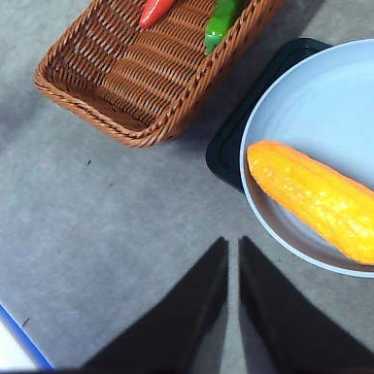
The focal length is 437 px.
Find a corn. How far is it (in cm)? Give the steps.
Pixel: (328, 202)
Edges: (308, 224), (341, 174)
Size in pixels = √((341 − 308)² + (224 − 174)²) = 60 px
Actual size ≈ 4.3 cm
Depth = focal length × actual size ÷ size in pixels = 437 × 4.3 ÷ 60 = 31.3 cm
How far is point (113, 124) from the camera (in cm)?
38.1
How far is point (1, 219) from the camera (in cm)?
45.5
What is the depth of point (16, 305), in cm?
40.0
